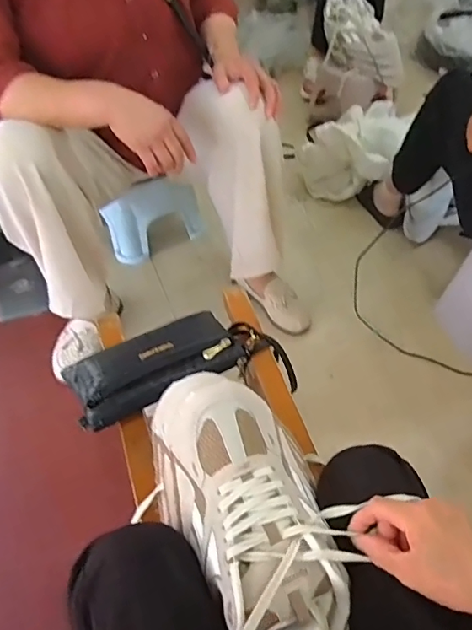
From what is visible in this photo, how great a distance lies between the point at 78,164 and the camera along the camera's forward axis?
2.897ft

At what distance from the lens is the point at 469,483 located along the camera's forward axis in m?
0.872

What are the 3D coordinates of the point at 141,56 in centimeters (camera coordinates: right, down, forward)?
(-15.6, -44.2, 92.3)

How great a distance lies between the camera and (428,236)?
1332 mm

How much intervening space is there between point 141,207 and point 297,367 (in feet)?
1.785

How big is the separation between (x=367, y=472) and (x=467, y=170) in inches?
32.47

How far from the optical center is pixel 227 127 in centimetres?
87.6

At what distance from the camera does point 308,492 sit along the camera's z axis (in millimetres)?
460

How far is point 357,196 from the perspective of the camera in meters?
1.480

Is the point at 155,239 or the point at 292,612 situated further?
the point at 155,239

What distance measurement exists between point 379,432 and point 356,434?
0.159 feet

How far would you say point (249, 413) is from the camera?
1.525 feet

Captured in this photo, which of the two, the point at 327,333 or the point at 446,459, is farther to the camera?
the point at 327,333

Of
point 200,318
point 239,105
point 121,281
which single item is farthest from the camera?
point 121,281

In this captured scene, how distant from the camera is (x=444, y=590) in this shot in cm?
33.8

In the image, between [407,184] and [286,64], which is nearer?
[407,184]

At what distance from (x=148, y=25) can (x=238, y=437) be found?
0.770m

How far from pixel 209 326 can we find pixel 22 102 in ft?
1.355

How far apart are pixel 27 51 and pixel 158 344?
1.785ft

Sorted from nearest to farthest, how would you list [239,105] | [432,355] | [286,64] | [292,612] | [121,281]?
[292,612] < [239,105] < [432,355] < [121,281] < [286,64]

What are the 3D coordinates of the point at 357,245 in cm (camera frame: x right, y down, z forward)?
(33.1, -18.4, 131.1)

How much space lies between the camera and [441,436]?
94.2 cm

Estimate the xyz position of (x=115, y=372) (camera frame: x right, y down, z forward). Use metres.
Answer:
(-0.144, 0.073, 0.627)
